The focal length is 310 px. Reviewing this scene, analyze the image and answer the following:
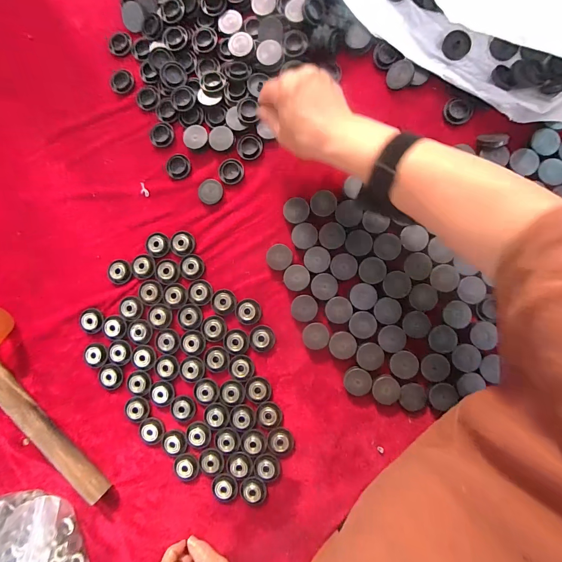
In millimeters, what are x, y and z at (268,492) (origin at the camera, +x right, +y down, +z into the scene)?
(-16, 266, 387)

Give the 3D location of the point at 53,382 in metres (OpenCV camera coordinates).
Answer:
(-0.305, 0.136, 0.412)

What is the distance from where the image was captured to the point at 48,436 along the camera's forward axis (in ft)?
1.281

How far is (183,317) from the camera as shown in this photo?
401 mm

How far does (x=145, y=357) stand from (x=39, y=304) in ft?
0.570

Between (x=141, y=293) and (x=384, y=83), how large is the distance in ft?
1.375

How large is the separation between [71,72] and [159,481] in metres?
0.566

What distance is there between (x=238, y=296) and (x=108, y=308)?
176 millimetres

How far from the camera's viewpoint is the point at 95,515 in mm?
406

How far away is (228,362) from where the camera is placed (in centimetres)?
39.5

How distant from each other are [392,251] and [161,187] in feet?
1.031

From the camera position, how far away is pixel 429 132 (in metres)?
0.383

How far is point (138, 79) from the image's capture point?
0.425 m

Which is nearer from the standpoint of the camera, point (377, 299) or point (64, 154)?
point (377, 299)

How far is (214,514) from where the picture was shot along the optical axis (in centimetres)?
39.3

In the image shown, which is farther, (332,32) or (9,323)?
(9,323)

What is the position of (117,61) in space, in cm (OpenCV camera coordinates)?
(-22.8, -30.6, 42.8)

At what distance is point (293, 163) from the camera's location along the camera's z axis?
401 millimetres

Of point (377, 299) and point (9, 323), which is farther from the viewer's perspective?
point (9, 323)

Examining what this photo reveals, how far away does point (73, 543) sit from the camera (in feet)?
1.313

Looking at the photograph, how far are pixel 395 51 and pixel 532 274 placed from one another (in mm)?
340
